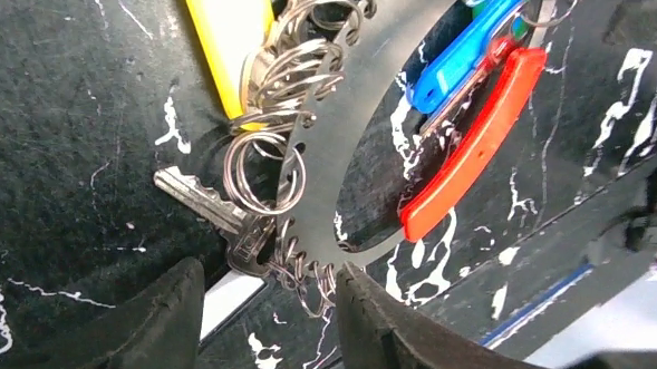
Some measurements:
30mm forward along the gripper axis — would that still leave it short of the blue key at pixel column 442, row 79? yes
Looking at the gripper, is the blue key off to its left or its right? Going by the photo, right.
